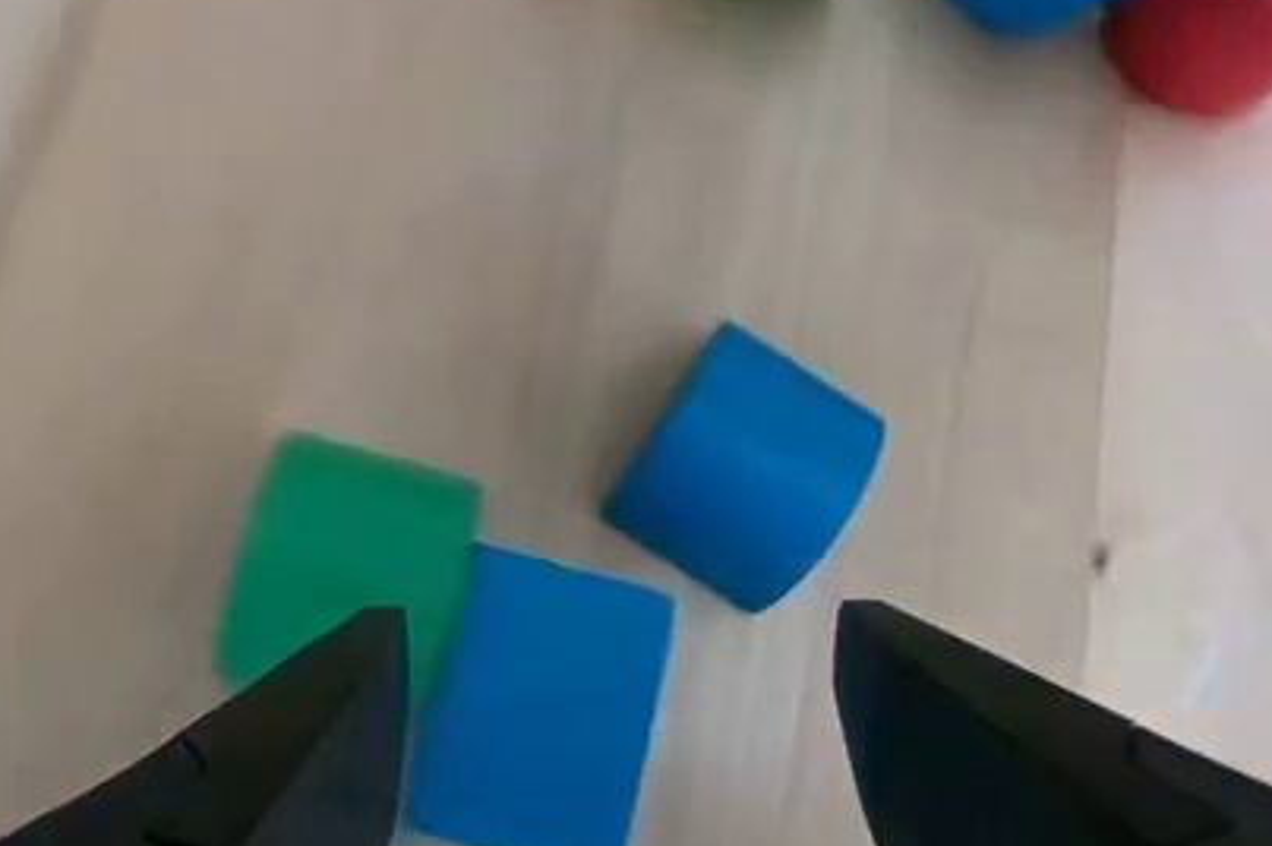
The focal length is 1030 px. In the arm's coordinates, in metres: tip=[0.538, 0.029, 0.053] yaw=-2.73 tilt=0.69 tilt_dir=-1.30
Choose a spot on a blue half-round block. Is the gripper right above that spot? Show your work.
Blue half-round block: pixel (743, 484)
Where the gripper would land: (580, 680)
Gap right in the image ≈ 0.024 m
Gap up in the image ≈ 0.029 m
Image right, in the arm's axes = (cos(yaw), sin(yaw)) = (cos(-2.73), sin(-2.73)) = (-0.916, -0.400)
Image up, in the arm's axes = (-sin(yaw), cos(yaw)) = (0.400, -0.916)
Move = gap right × image right + gap up × image up = 0.024 × (-0.916, -0.400) + 0.029 × (0.400, -0.916) = (-0.010, -0.036) m
New position = tip + move = (0.538, 0.029) + (-0.010, -0.036) = (0.528, -0.007) m
Distance to move = √((-0.010)² + (-0.036)²) = 0.037 m
Lined up (within 0.02 m)? 0.037 ≥ 0.02, so no
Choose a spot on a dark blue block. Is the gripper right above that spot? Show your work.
Dark blue block: pixel (538, 721)
Where the gripper would land: (580, 680)
Gap right in the image ≈ -0.006 m
Gap up in the image ≈ -0.005 m
Image right, in the arm's axes = (cos(yaw), sin(yaw)) = (cos(-2.73), sin(-2.73)) = (-0.916, -0.400)
Image up, in the arm's axes = (-sin(yaw), cos(yaw)) = (0.400, -0.916)
Move = gap right × image right + gap up × image up = -0.006 × (-0.916, -0.400) + (-0.005) × (0.400, -0.916) = (0.003, 0.007) m
New position = tip + move = (0.538, 0.029) + (0.003, 0.007) = (0.541, 0.036) m
Distance to move = √(0.003² + 0.007²) = 0.008 m
Lined up (within 0.02 m)? 0.008 < 0.02, so yes
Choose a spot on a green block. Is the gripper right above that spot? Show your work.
Green block: pixel (364, 519)
Where the gripper would land: (580, 680)
Gap right in the image ≈ -0.029 m
Gap up in the image ≈ 0.020 m
Image right, in the arm's axes = (cos(yaw), sin(yaw)) = (cos(-2.73), sin(-2.73)) = (-0.916, -0.400)
Image up, in the arm's axes = (-sin(yaw), cos(yaw)) = (0.400, -0.916)
Move = gap right × image right + gap up × image up = -0.029 × (-0.916, -0.400) + 0.020 × (0.400, -0.916) = (0.035, -0.007) m
New position = tip + move = (0.538, 0.029) + (0.035, -0.007) = (0.573, 0.022) m
Distance to move = √(0.035² + (-0.007)²) = 0.036 m
Lined up (within 0.02 m)? 0.036 ≥ 0.02, so no
